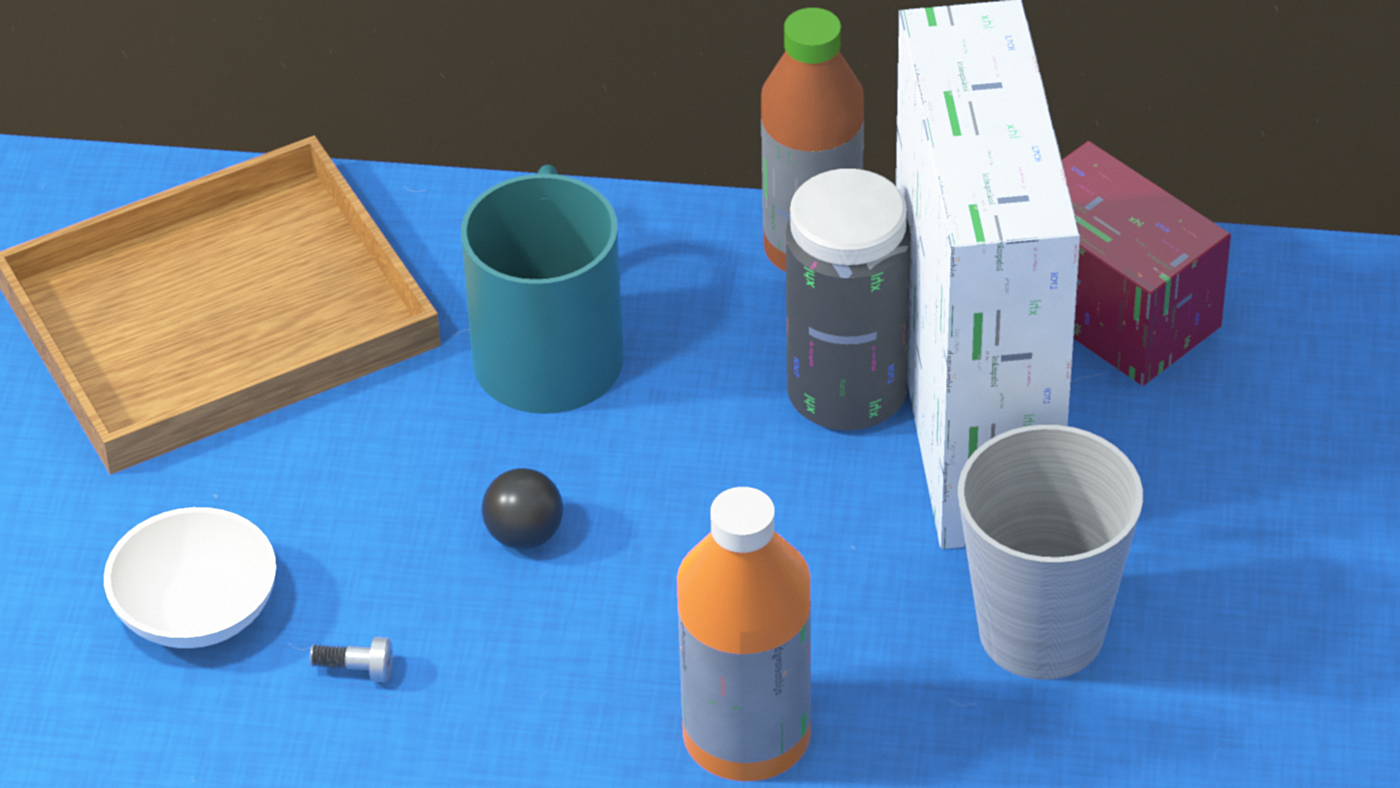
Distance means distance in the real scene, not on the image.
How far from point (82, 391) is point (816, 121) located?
1.379 feet

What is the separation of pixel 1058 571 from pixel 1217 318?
0.292m

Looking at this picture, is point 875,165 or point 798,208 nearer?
point 798,208

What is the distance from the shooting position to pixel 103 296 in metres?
2.293

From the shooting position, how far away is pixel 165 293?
229.3 cm

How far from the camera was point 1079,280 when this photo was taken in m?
2.223

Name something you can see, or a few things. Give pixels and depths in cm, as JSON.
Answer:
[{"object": "cup", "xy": [1047, 516], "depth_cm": 210.4}, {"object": "ball", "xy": [522, 508], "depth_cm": 213.2}]

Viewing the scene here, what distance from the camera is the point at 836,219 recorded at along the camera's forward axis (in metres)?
2.124

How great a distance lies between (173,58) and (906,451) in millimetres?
814

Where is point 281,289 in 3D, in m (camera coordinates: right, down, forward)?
(-0.233, -0.058, 2.294)

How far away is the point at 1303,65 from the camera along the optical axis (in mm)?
2691

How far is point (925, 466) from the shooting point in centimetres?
219.0

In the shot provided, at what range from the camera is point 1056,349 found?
2054 millimetres

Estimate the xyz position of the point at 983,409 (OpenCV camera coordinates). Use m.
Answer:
(0.143, 0.008, 2.080)

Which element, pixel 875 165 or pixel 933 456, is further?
pixel 875 165

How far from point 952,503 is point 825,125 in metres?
0.227

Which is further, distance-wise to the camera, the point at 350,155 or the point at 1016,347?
the point at 350,155

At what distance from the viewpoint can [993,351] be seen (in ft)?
6.725
